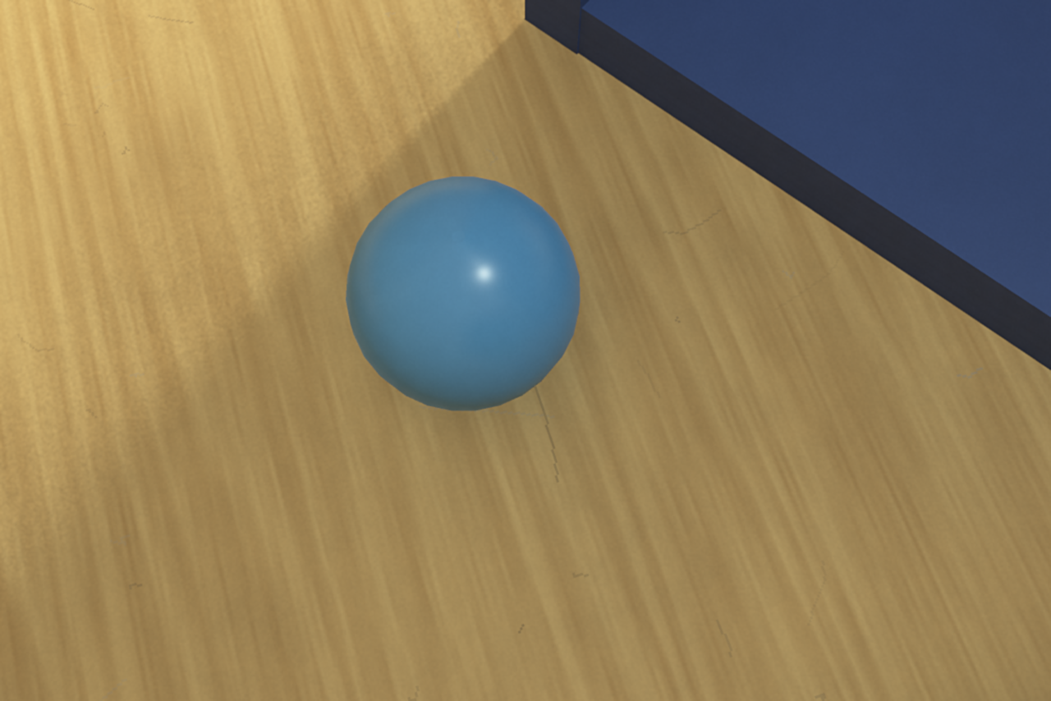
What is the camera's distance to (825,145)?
243mm

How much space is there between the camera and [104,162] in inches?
10.18

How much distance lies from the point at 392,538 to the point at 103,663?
0.055 meters

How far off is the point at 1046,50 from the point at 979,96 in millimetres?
20

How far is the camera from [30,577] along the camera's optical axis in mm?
222

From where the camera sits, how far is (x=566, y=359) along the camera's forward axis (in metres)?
0.241

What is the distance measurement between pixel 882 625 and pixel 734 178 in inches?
3.81

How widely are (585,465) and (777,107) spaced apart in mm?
83

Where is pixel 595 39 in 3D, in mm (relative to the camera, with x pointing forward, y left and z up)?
(262, -15, 67)

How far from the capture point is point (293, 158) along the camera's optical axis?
259 millimetres

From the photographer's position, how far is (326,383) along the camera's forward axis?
238mm

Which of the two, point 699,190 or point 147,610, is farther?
point 699,190

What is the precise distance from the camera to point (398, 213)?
210 mm

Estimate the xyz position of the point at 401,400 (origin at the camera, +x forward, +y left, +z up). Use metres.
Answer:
(0.237, 0.024, -0.010)

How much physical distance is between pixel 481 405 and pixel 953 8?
13.5cm

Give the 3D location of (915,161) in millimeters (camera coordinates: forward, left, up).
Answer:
(242, -78, 38)

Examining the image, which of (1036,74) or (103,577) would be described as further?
(1036,74)

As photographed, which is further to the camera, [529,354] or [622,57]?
[622,57]

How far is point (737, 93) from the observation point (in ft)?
0.815

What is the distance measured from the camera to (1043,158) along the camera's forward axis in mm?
242
